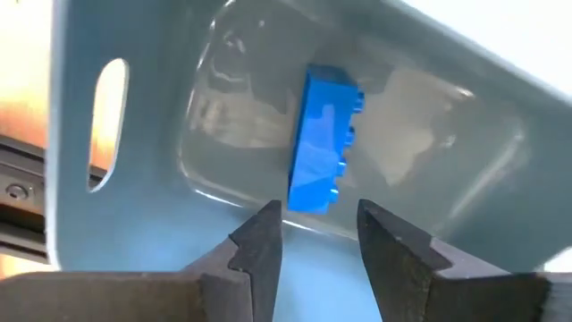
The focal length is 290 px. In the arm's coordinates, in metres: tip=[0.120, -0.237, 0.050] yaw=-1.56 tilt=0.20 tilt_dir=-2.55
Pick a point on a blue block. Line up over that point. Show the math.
Blue block: pixel (322, 138)
Where the gripper would land: (302, 169)
Error right in the image ≈ 0.009 m
Error up in the image ≈ 0.016 m
Image right, in the arm's axes = (cos(yaw), sin(yaw)) = (cos(-1.56), sin(-1.56)) = (0.011, -1.000)
Image up, in the arm's axes = (-sin(yaw), cos(yaw)) = (1.000, 0.011)
Move = error right × image right + error up × image up = 0.009 × (0.011, -1.000) + 0.016 × (1.000, 0.011) = (0.016, -0.009) m
Goal = tip + move = (0.120, -0.237) + (0.016, -0.009) = (0.136, -0.246) m
Distance to move = √(0.016² + (-0.009)²) = 0.018 m
Lined up to begin with (within 0.02 m)? 0.018 < 0.02, so yes
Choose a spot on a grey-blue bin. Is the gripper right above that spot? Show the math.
Grey-blue bin: pixel (81, 170)
Where the gripper would land: (302, 169)
Error right in the image ≈ -0.075 m
Error up in the image ≈ 0.025 m
Image right, in the arm's axes = (cos(yaw), sin(yaw)) = (cos(-1.56), sin(-1.56)) = (0.011, -1.000)
Image up, in the arm's axes = (-sin(yaw), cos(yaw)) = (1.000, 0.011)
Move = error right × image right + error up × image up = -0.075 × (0.011, -1.000) + 0.025 × (1.000, 0.011) = (0.024, 0.075) m
Goal = tip + move = (0.120, -0.237) + (0.024, 0.075) = (0.144, -0.162) m
Distance to move = √(0.024² + 0.075²) = 0.079 m
Lined up (within 0.02 m)? 0.079 ≥ 0.02, so no
